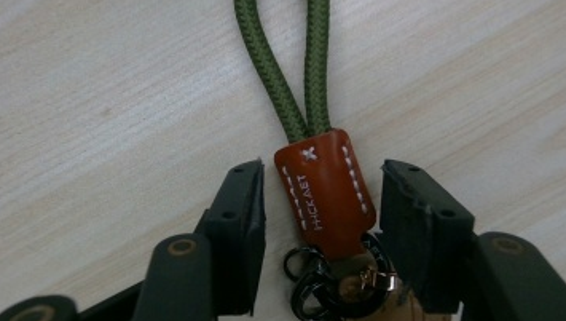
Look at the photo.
depth reading for pixel (273, 58) (centimetres) = 11.5
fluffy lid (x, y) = not in the image
